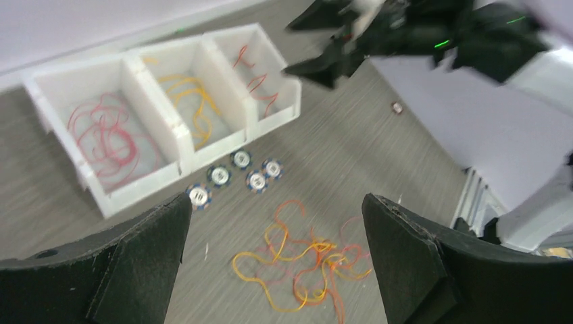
How far is it from the fingertips to the white three-compartment bin at pixel (152, 109) (centimetres)?

31.0

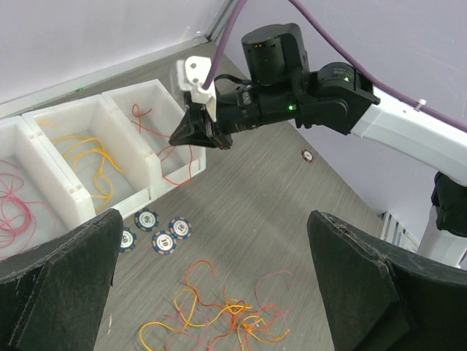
How far is it from the fingertips to the white three-compartment bin at pixel (7, 197) (centimetres)?

39.4

